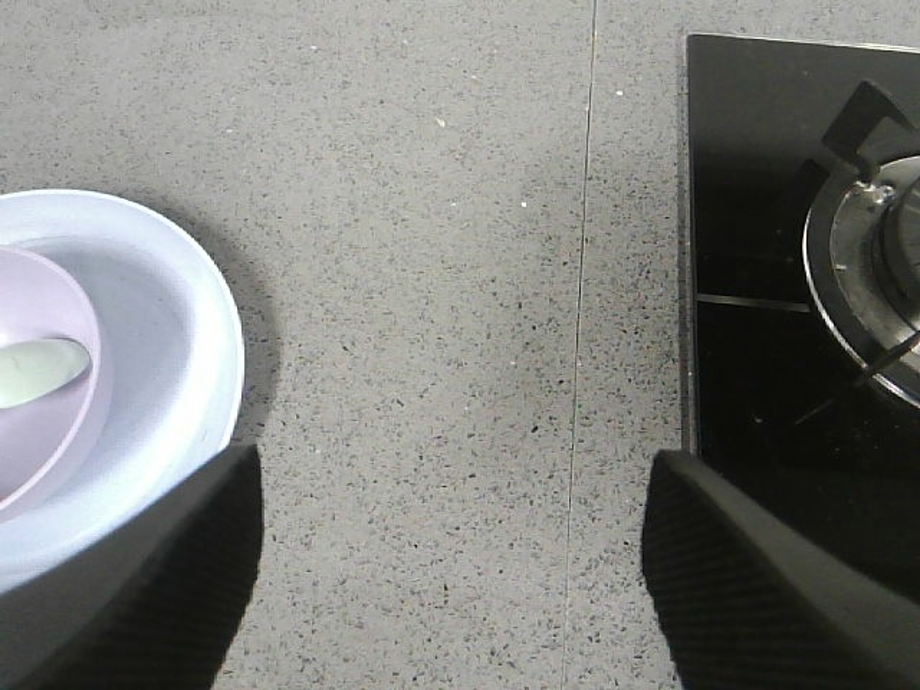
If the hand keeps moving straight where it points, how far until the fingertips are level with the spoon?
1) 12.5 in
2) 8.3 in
2
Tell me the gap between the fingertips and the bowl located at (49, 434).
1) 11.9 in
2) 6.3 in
1
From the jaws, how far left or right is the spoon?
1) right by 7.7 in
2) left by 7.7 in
2
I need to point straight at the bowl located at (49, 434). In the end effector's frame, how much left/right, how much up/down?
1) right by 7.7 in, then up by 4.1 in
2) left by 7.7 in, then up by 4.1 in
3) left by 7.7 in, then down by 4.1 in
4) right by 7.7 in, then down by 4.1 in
3
